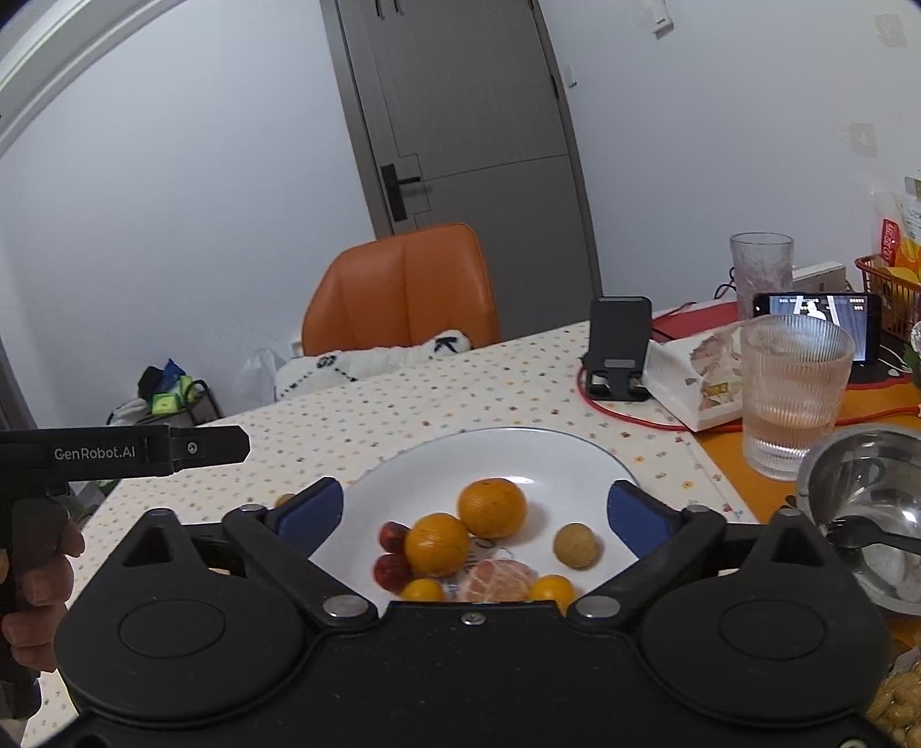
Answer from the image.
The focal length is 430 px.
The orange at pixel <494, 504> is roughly 4.2 centimeters across.
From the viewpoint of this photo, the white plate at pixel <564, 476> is 28.4 centimeters away.
